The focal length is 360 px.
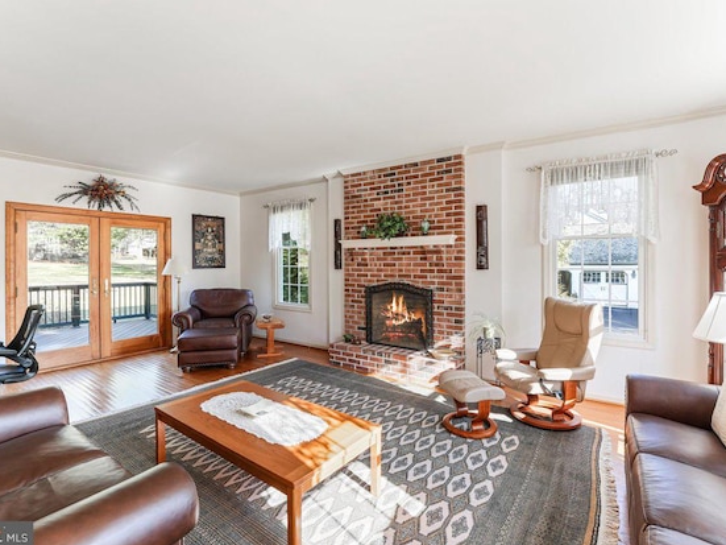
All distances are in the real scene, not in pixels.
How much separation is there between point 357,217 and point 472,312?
1.94 meters

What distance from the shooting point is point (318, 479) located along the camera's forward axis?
1.59 m

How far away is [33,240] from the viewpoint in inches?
168

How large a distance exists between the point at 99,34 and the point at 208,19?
66 centimetres

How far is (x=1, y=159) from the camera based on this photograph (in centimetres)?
400

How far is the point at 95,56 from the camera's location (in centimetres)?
216

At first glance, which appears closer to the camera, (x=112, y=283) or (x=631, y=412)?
(x=631, y=412)

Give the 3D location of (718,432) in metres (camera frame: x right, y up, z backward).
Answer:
(1.71, -0.77, -1.72)

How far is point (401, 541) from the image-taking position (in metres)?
1.66

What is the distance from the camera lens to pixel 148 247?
17.2 ft

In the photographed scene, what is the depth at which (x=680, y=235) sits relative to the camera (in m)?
3.05

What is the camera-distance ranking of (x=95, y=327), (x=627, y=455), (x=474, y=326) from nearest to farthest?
(x=627, y=455), (x=474, y=326), (x=95, y=327)

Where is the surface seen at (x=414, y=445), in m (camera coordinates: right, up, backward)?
(0.36, -1.20, -2.49)

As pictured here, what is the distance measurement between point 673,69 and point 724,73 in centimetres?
38

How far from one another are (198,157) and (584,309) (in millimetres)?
4335

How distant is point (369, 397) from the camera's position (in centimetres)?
338

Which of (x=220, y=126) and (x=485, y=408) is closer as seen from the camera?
(x=485, y=408)

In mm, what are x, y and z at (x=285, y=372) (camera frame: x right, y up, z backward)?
(-896, -1156, -4131)

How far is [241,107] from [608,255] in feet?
11.7

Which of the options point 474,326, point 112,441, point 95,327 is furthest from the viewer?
point 95,327

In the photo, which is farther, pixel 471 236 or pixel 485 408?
pixel 471 236

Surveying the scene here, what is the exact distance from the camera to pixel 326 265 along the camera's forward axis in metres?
5.31

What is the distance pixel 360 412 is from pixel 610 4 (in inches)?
122
